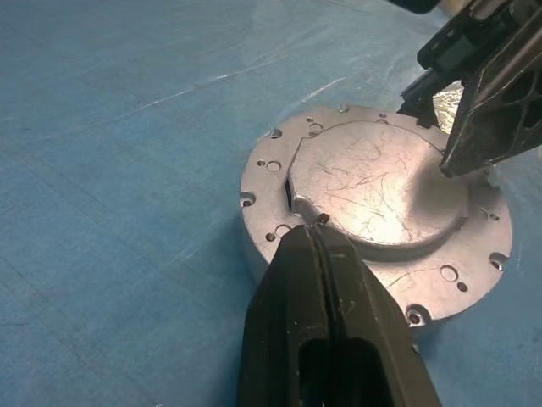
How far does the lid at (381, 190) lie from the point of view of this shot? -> About 0.113 m
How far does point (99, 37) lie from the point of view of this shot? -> About 0.261 m
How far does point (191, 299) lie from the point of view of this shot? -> About 0.119 m
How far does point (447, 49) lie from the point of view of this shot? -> About 0.140 m
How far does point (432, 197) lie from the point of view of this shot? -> About 0.113 m
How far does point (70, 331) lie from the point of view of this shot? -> About 0.106 m
